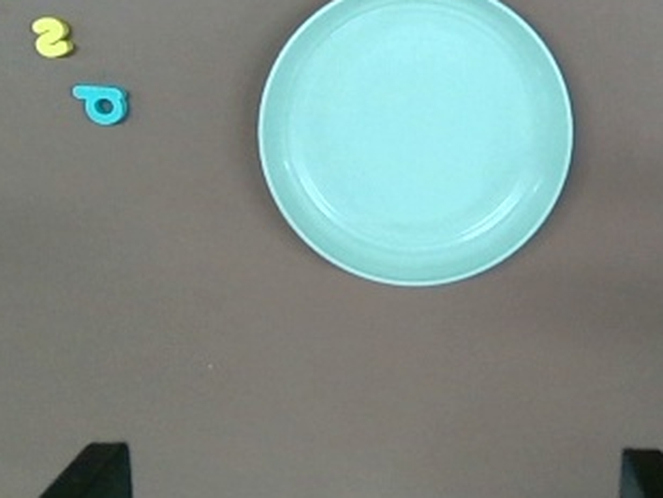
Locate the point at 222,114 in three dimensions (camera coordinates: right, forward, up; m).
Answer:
(-0.071, 0.552, 0.089)

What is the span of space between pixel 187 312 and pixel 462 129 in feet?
0.753

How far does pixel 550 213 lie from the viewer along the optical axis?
548 mm

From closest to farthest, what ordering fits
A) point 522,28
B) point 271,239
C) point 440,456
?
point 522,28
point 271,239
point 440,456

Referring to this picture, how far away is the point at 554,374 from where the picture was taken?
585mm

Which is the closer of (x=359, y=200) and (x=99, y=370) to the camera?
(x=359, y=200)

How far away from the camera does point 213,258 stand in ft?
1.921

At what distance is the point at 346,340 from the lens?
594mm

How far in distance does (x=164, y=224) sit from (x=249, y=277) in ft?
0.223

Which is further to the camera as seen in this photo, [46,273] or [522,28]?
[46,273]

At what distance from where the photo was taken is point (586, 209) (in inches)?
21.41

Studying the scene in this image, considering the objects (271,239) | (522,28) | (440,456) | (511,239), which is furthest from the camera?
(440,456)

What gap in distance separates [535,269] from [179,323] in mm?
250

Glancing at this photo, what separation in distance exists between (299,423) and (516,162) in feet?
0.807

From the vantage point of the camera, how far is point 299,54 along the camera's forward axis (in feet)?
1.697

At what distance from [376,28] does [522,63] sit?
0.311 feet

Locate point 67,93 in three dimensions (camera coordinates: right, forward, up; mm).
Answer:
(-170, 558, 102)

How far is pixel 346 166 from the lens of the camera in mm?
548

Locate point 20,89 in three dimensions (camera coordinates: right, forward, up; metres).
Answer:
(-0.201, 0.560, 0.105)

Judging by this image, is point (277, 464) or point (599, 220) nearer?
point (599, 220)

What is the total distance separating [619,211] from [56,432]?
0.430m

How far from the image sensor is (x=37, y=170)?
0.578 metres

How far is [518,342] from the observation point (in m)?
0.580
